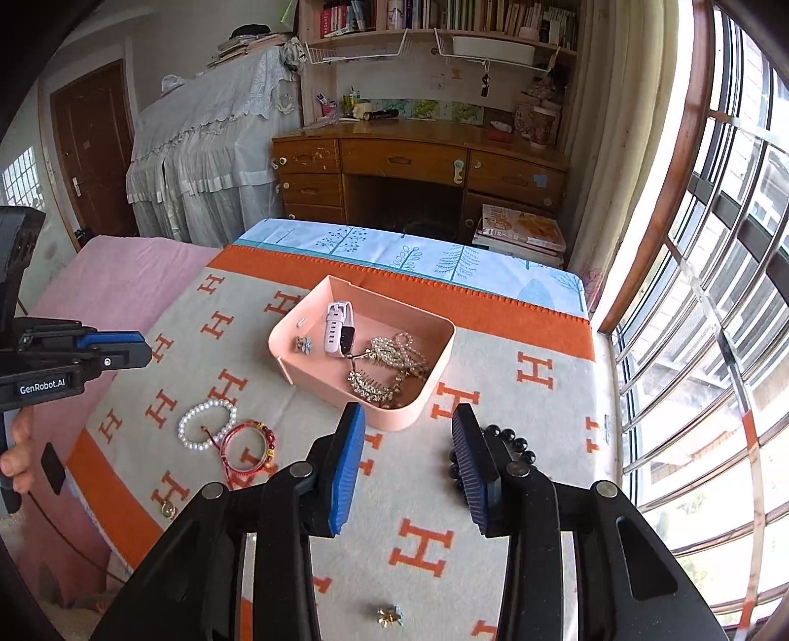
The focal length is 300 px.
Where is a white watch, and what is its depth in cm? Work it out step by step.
Pixel: (338, 331)
Opposite edges: (338, 356), (341, 301)
Size in the image = √((341 - 338)² + (356 - 301)²) = 55 px
Real size ≈ 5.7 cm
Distance = focal length · real size / size in the image = 300 · 5.7 / 55 = 31.1 cm
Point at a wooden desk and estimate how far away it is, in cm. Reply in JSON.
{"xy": [419, 158], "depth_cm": 93.6}
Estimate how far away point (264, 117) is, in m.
1.02
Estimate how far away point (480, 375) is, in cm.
31.5
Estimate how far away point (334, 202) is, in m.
1.19
